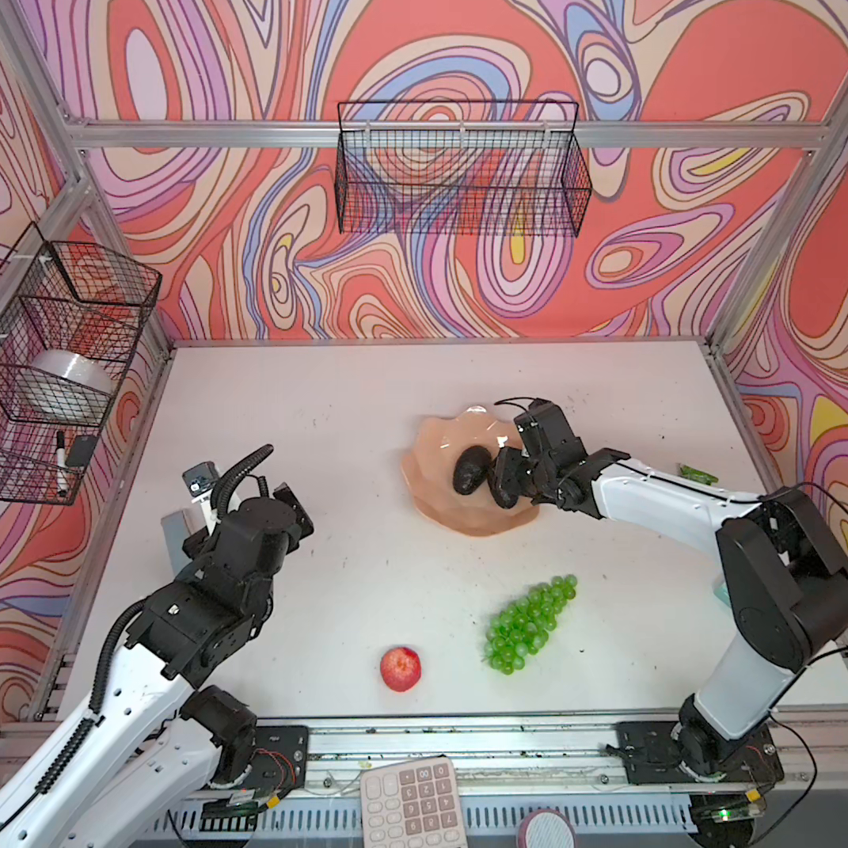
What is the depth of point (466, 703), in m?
0.80
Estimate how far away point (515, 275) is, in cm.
116.8
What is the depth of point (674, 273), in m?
1.17
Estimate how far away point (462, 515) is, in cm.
95.9
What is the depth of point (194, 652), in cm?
49.2
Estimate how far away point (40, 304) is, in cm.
75.2
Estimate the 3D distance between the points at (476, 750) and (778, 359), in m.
0.87
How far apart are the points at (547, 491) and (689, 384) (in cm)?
58.6
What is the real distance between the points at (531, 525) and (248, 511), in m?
0.49
